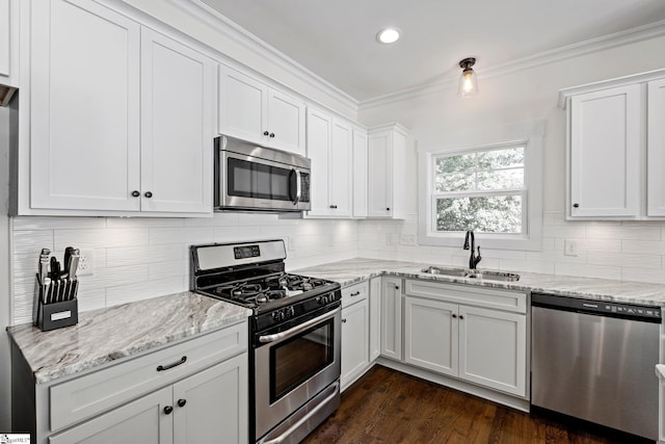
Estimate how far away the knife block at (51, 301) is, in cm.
134.9
